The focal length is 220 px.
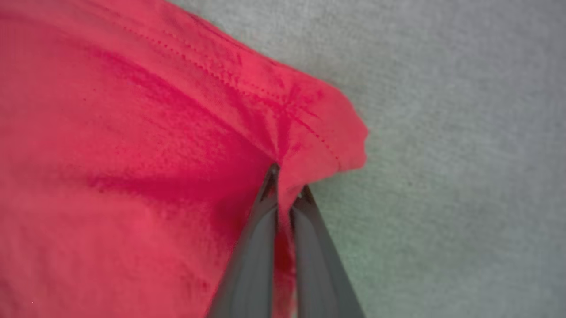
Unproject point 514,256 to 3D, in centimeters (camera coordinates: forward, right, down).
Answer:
(11.0, 12.7, 5.5)

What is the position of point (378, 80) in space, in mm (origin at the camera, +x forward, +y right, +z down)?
(90, 40, -32)

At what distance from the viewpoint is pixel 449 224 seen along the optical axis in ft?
0.337

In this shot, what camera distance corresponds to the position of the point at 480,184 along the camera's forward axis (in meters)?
0.100

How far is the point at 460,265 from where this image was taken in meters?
0.108

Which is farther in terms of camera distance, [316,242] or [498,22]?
[498,22]

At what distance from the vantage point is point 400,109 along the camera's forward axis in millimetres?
92

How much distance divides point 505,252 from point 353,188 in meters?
0.097

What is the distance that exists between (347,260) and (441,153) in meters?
0.066

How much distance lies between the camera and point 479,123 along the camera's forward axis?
9.6 centimetres

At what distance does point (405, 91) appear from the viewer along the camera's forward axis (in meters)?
0.091

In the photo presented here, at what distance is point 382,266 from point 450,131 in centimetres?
7.1

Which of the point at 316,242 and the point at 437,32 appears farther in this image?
the point at 437,32

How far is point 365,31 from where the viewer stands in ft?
0.284

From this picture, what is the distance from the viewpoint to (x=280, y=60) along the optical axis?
0.086 m
